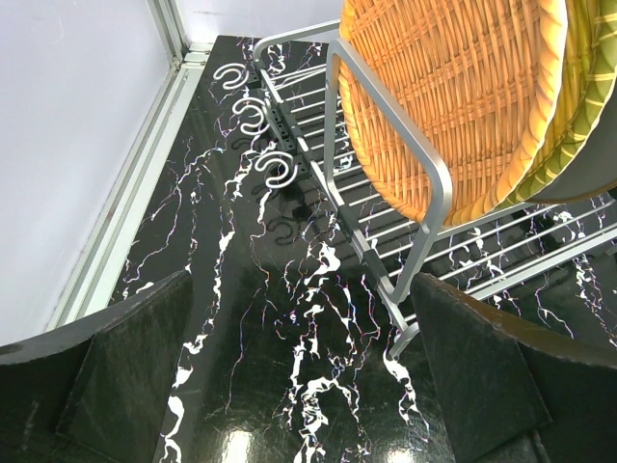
[INFO] pixel (109, 76) distance to camera: 50.8 cm
[INFO] distance camera to pixel (212, 246): 44.8 cm
[INFO] pixel (562, 232) depth: 45.6 cm
